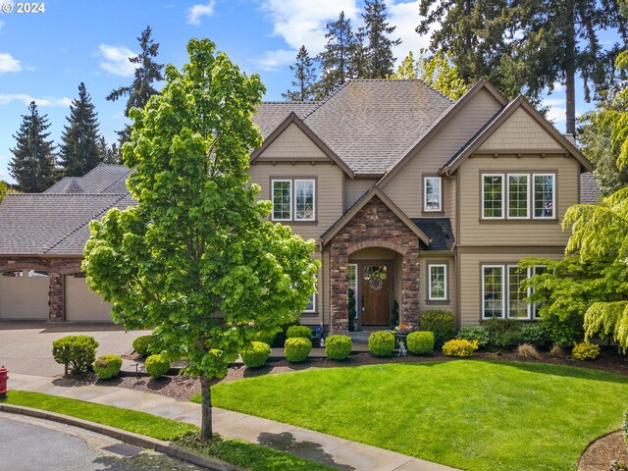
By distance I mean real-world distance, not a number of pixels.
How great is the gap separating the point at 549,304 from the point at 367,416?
8464 millimetres

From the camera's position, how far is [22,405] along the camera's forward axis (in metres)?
12.4

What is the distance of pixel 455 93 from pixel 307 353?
25386 millimetres

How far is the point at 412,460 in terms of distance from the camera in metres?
9.52

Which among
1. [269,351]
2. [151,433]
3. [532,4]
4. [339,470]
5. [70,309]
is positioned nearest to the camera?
[339,470]

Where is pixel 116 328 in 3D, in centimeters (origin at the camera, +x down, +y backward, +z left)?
(387, -2088, 825)

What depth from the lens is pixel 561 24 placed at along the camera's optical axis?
33781mm

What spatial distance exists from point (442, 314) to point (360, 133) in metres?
8.30

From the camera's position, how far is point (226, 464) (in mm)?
9188

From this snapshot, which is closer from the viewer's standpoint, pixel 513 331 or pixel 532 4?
pixel 513 331

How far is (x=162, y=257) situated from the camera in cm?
984

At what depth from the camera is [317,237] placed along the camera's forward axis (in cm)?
1881

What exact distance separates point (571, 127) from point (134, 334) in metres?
31.9

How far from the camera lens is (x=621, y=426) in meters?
11.0

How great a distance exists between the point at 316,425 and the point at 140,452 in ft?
12.2

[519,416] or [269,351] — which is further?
[269,351]

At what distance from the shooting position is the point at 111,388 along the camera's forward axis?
13961mm

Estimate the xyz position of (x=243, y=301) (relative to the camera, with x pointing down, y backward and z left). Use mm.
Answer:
(1262, -9531, 1337)

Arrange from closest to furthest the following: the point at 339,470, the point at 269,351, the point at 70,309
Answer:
the point at 339,470 < the point at 269,351 < the point at 70,309

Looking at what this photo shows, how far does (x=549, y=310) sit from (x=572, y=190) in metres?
4.61

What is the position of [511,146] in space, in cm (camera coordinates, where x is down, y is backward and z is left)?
(-312, -1756, -694)

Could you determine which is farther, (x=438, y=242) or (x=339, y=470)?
(x=438, y=242)

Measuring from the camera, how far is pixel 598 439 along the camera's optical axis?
1045cm
